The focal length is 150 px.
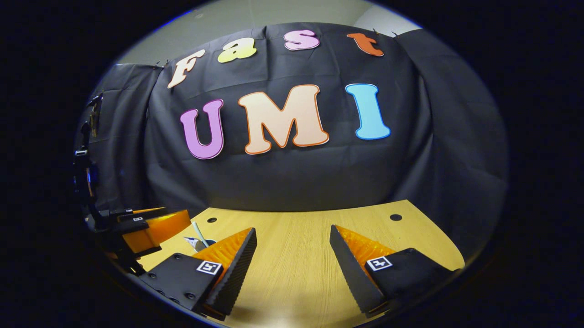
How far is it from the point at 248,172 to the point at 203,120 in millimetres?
363

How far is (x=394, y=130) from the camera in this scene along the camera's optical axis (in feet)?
1.744

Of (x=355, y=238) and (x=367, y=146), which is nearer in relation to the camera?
(x=355, y=238)

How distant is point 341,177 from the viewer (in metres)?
0.610

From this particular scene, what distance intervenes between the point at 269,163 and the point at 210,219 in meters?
0.442

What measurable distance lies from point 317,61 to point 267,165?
1.979 ft

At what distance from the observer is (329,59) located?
484 millimetres

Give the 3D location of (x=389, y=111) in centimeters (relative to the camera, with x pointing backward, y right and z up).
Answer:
(-52.0, 45.1, 29.6)

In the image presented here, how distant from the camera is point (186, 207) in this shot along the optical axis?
2.199ft

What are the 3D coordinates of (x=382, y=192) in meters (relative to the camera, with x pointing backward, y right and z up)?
(-0.614, 0.444, -0.139)

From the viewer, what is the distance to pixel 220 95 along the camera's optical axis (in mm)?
546

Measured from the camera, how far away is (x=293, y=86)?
525mm

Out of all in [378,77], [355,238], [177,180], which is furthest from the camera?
[177,180]

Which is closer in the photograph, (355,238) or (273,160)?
(355,238)

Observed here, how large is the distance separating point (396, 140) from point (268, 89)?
63.1cm

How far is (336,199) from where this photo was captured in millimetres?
643

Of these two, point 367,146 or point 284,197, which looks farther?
point 284,197

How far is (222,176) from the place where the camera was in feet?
2.138

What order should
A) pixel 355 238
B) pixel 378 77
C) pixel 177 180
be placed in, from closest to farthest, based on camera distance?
pixel 355 238 < pixel 378 77 < pixel 177 180

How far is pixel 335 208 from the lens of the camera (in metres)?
0.657

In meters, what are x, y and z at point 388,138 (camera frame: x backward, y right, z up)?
(-0.539, 0.428, 0.148)

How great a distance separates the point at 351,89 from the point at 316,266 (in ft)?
2.457

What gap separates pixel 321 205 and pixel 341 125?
41.8 cm
